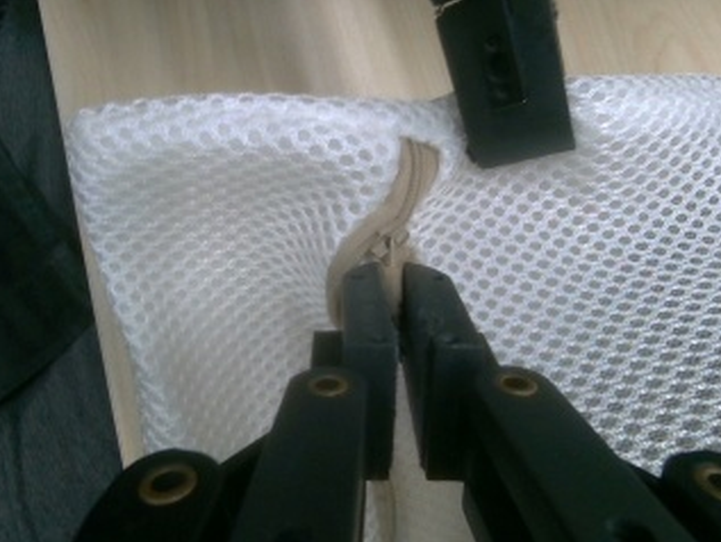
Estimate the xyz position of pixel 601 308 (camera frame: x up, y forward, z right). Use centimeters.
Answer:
(-0.9, 12.1, 5.8)

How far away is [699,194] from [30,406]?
26.8 cm

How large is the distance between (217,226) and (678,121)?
10.9 centimetres

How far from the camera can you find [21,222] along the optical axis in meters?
0.235

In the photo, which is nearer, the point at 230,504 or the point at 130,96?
the point at 230,504

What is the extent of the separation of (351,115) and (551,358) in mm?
73

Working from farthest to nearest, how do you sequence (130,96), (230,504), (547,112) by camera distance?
(130,96), (547,112), (230,504)

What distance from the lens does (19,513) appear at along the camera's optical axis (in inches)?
8.14

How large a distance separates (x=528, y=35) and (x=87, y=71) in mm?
158

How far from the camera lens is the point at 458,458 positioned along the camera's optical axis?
0.075m

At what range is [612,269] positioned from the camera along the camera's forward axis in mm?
122

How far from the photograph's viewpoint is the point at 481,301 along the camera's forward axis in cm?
11.7

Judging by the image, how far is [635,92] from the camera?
0.351ft

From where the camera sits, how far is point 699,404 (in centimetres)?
10.3

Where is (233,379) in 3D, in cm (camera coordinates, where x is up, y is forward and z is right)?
(-2.5, 11.6, -3.0)

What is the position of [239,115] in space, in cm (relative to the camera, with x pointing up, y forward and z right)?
(3.0, 9.5, -2.3)

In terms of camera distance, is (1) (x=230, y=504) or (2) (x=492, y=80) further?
(2) (x=492, y=80)

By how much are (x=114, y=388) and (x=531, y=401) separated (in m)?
0.141

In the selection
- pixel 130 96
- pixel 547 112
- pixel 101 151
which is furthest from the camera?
pixel 130 96

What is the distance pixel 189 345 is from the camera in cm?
11.4

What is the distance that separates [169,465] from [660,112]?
4.75 inches

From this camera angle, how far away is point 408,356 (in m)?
0.086

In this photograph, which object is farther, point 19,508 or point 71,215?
point 71,215
